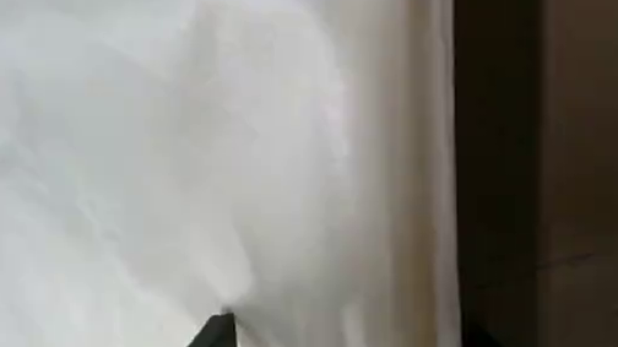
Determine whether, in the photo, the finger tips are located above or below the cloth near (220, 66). In the photo, the finger tips are below the cloth near (220, 66).
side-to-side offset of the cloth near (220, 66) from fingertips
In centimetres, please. For the cloth near (220, 66): 2.7 centimetres to the left.
